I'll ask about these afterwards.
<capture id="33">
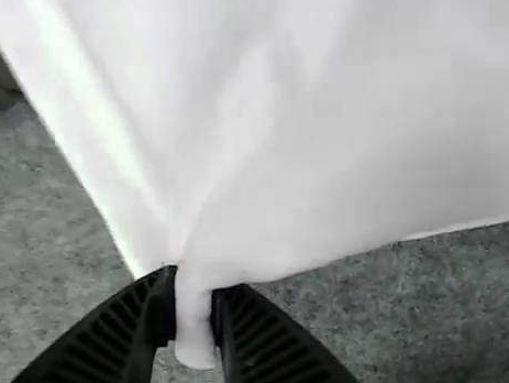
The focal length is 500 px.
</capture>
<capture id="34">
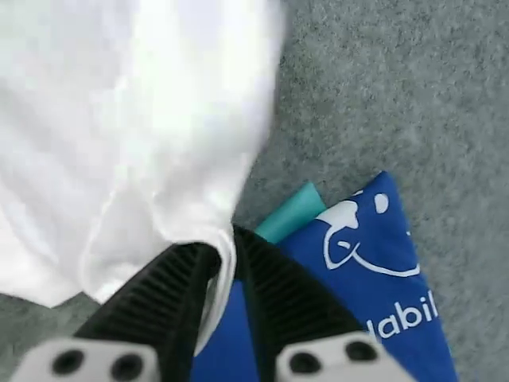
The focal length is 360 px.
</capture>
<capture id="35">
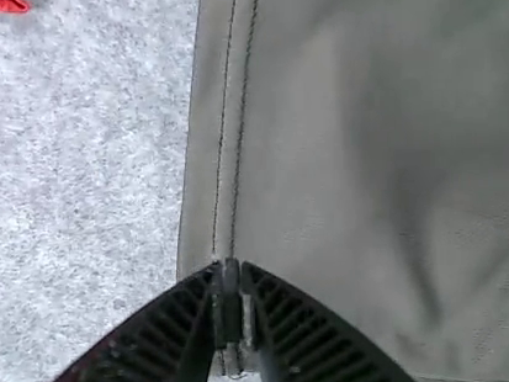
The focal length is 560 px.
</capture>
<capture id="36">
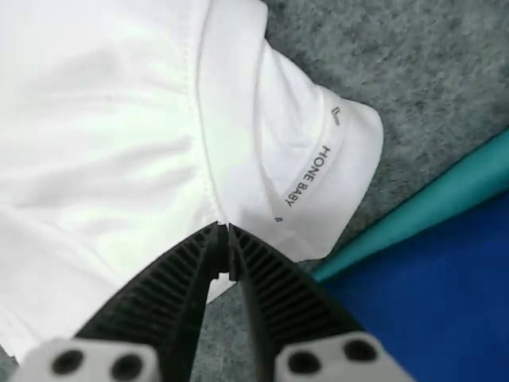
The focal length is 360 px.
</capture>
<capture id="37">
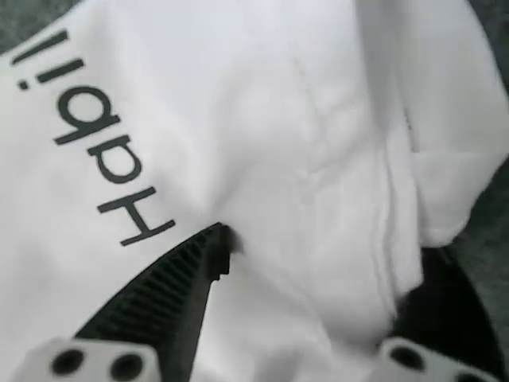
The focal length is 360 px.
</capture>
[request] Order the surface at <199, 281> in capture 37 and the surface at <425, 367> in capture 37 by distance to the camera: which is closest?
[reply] The surface at <425, 367> in capture 37
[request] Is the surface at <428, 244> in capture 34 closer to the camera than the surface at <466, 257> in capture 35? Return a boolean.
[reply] False
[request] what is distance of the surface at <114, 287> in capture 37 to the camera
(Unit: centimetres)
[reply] 14.6 cm
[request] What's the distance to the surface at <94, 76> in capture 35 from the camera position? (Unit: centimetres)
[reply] 19.2 cm
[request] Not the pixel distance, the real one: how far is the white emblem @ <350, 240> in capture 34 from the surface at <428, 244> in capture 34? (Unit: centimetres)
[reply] 8.8 cm
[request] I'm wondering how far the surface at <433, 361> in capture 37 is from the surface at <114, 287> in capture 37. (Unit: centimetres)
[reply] 11.8 cm
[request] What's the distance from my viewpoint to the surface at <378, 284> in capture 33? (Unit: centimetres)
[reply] 16.7 cm
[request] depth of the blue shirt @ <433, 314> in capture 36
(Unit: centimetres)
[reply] 13.0 cm
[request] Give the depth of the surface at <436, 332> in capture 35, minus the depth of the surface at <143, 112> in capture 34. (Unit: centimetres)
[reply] 4.3 cm
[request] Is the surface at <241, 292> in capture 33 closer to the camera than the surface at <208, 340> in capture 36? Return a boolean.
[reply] True
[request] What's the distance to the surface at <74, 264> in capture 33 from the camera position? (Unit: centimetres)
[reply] 15.5 cm
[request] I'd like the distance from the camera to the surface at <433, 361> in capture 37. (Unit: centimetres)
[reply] 7.1 cm
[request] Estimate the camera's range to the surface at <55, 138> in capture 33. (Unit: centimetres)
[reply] 13.3 cm
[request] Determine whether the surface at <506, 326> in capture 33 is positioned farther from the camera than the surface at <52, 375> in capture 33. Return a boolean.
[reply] True
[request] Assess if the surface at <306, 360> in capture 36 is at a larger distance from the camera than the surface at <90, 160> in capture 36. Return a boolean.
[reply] False
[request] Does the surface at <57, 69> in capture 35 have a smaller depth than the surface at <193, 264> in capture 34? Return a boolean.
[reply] False
